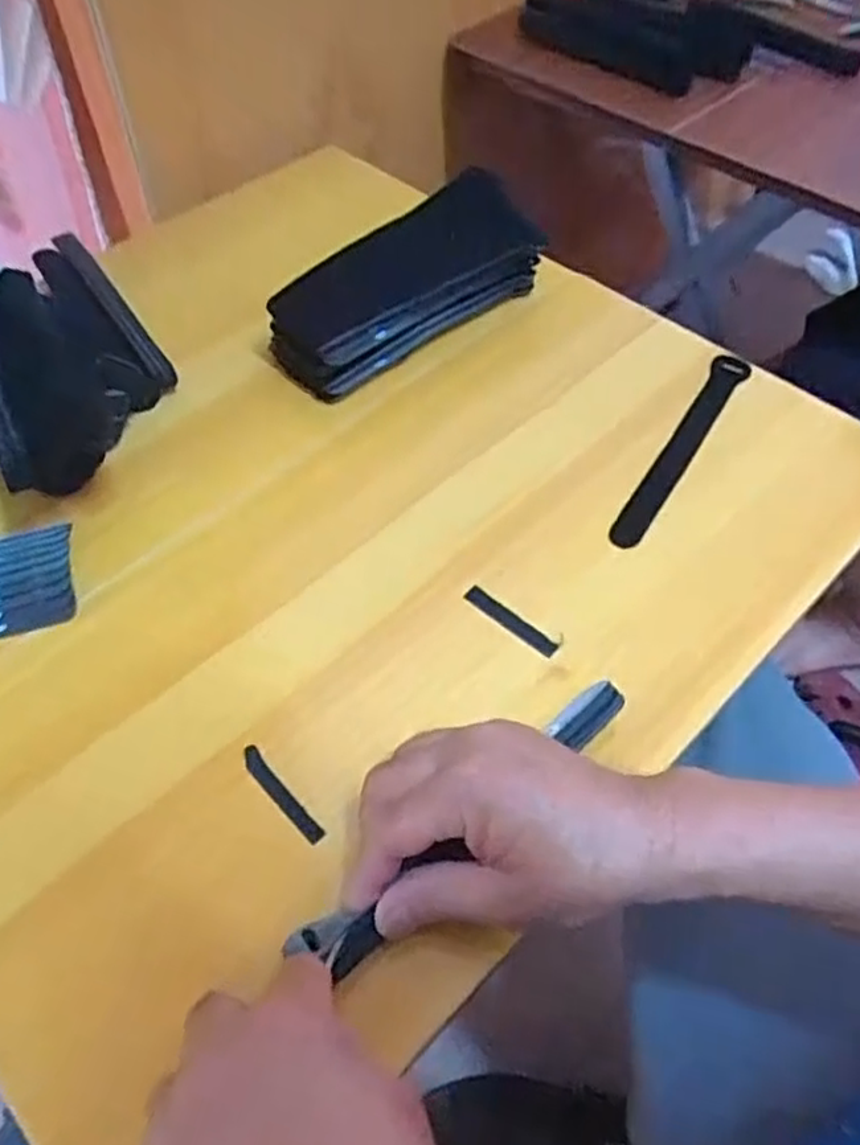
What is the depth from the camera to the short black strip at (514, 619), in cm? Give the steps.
Opposite edges: (467, 590), (556, 653)
Physical span parallel to the image plane ≈ 6.1 cm
Span in the image = √((556 - 467)² + (653 - 590)²) = 109 px
Focal length ≈ 840 px
Distance from the camera = focal length · physical span / span in the image = 840 · 6.1 / 109 = 47.0 cm
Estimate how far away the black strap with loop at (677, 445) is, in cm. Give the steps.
Opposite edges: (736, 357), (619, 548)
Physical span parallel to the image plane ≈ 14.8 cm
Span in the image = √((736 - 619)² + (548 - 357)²) = 224 px
Distance from the camera = focal length · physical span / span in the image = 840 · 14.8 / 224 = 55.5 cm
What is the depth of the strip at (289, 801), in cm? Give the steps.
Opposite edges: (243, 749), (319, 841)
Physical span parallel to the image plane ≈ 5.8 cm
Span in the image = √((319 - 243)² + (841 - 749)²) = 119 px
Distance from the camera = focal length · physical span / span in the image = 840 · 5.8 / 119 = 40.9 cm
